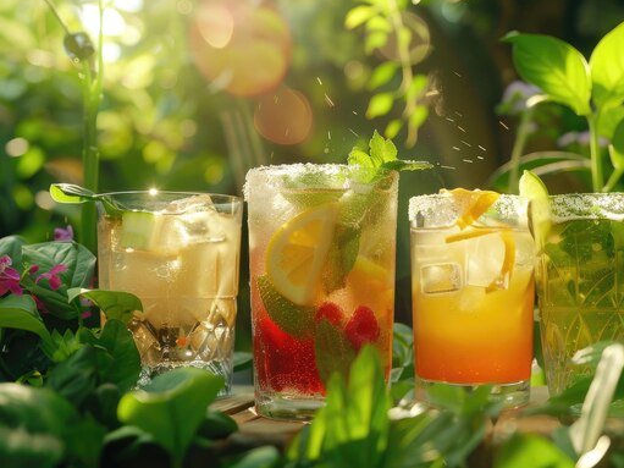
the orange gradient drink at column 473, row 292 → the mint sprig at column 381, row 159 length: 9.6 cm
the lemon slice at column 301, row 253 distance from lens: 72.2 cm
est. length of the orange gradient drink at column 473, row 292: 11.8 cm
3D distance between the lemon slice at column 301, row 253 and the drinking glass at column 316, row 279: 1.7 cm
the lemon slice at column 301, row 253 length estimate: 5.3 cm
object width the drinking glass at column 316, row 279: 7.6 cm
